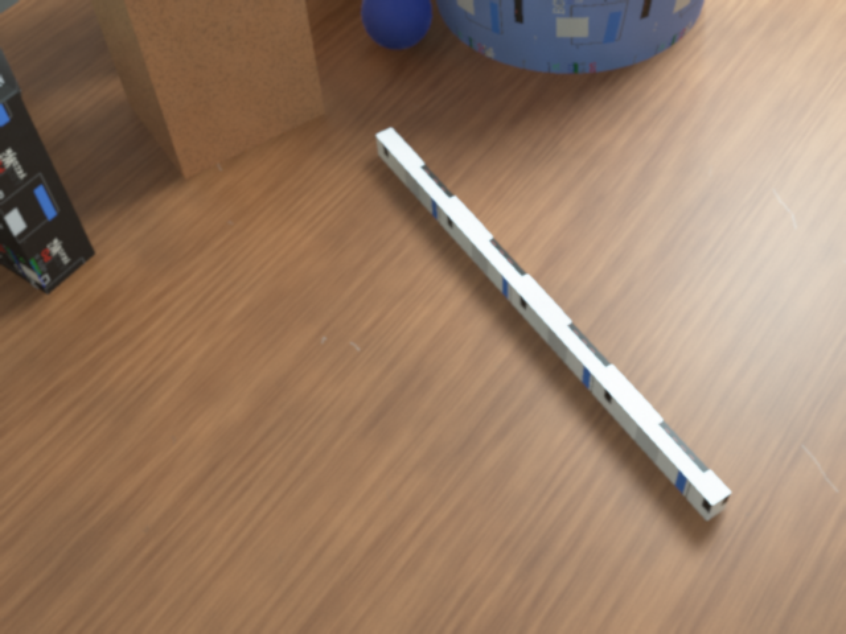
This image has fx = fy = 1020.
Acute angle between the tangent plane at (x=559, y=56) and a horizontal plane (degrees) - 83°
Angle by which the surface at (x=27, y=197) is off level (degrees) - 90°
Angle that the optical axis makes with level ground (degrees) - 52°
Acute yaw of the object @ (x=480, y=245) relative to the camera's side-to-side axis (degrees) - 58°
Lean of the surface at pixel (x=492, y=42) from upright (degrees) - 7°
